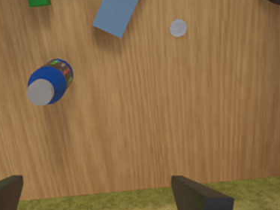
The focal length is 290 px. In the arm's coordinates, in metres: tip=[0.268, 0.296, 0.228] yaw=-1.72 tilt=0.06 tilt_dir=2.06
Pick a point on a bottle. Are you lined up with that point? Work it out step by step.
Bottle: at (49, 82)
Spot straight below the gripper: (107, 69)
Error right in the picture ≈ -0.068 m
Error up in the picture ≈ 0.002 m
Picture right, in the arm's axes = (cos(yaw), sin(yaw)) = (cos(-1.72), sin(-1.72)) = (-0.149, -0.989)
Picture up, in the arm's axes = (-sin(yaw), cos(yaw)) = (0.989, -0.149)
Move = error right · picture right + error up · picture up = -0.068 · (-0.149, -0.989) + 0.002 · (0.989, -0.149) = (0.012, 0.067) m
Goal = tip + move = (0.268, 0.296) + (0.012, 0.067) = (0.280, 0.363) m
Distance to move = √(0.012² + 0.067²) = 0.068 m
Lined up (within 0.02 m)? 0.068 ≥ 0.02, so no
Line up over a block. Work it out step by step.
Block: at (119, 1)
Spot straight below the gripper: (107, 69)
Error right in the picture ≈ 0.016 m
Error up in the picture ≈ 0.101 m
Picture right, in the arm's axes = (cos(yaw), sin(yaw)) = (cos(-1.72), sin(-1.72)) = (-0.149, -0.989)
Picture up, in the arm's axes = (-sin(yaw), cos(yaw)) = (0.989, -0.149)
Move = error right · picture right + error up · picture up = 0.016 · (-0.149, -0.989) + 0.101 · (0.989, -0.149) = (0.098, -0.031) m
Goal = tip + move = (0.268, 0.296) + (0.098, -0.031) = (0.366, 0.265) m
Distance to move = √(0.098² + (-0.031)²) = 0.103 m
Already lined up (within 0.02 m)? 0.103 ≥ 0.02, so no
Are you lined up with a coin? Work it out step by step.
Coin: at (178, 28)
Spot straight below the gripper: (107, 69)
Error right in the picture ≈ 0.105 m
Error up in the picture ≈ 0.063 m
Picture right, in the arm's axes = (cos(yaw), sin(yaw)) = (cos(-1.72), sin(-1.72)) = (-0.149, -0.989)
Picture up, in the arm's axes = (-sin(yaw), cos(yaw)) = (0.989, -0.149)
Move = error right · picture right + error up · picture up = 0.105 · (-0.149, -0.989) + 0.063 · (0.989, -0.149) = (0.047, -0.113) m
Goal = tip + move = (0.268, 0.296) + (0.047, -0.113) = (0.315, 0.183) m
Distance to move = √(0.047² + (-0.113)²) = 0.122 m
Lined up (within 0.02 m)? 0.122 ≥ 0.02, so no
